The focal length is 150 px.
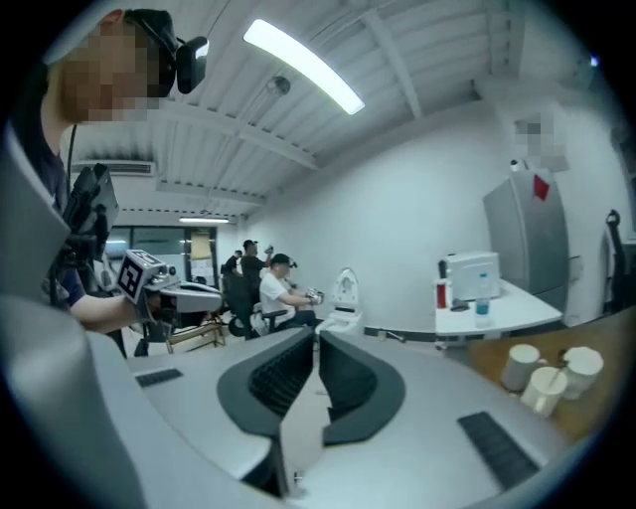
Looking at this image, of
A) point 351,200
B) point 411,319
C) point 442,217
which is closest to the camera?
point 442,217

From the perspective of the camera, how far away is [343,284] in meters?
1.900

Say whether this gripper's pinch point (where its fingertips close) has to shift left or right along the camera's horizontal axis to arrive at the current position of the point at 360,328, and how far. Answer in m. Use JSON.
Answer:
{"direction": "right", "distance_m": 0.531}

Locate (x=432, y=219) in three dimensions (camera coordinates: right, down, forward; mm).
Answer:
(1269, -358, 1367)

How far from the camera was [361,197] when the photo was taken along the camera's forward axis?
6.398ft

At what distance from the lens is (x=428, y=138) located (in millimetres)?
1272

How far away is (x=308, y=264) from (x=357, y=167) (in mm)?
1783

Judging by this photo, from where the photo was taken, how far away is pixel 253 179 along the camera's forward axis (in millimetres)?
2825

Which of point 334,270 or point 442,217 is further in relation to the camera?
point 334,270

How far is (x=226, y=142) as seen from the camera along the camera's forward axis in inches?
66.82

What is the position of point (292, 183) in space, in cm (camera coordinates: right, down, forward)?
(-48.9, -144.1, 295.4)

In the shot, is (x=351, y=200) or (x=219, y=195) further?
(x=219, y=195)

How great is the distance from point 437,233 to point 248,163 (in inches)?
118.37

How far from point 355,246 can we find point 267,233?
240.2 cm

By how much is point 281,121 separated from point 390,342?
10.421 ft

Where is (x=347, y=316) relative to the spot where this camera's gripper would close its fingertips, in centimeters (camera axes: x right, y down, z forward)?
(37.6, 70.9, 156.1)

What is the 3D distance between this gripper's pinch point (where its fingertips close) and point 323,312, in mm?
2522

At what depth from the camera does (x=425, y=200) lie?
55.16 inches

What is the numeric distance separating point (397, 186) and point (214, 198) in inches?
135.68

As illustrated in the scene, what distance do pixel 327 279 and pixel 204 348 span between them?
211.7 cm

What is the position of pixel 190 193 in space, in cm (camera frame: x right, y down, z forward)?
(-254.7, -119.3, 239.1)

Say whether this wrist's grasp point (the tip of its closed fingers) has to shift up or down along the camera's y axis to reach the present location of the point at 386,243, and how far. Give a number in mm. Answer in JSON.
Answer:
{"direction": "up", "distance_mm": 166}

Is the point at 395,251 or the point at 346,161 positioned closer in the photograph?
the point at 395,251

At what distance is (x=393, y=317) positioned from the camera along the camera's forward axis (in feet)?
5.554

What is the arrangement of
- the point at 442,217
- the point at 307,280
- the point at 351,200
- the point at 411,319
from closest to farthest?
1. the point at 442,217
2. the point at 411,319
3. the point at 351,200
4. the point at 307,280

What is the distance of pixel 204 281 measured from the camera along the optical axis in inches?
88.80

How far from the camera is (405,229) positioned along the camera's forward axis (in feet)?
5.187
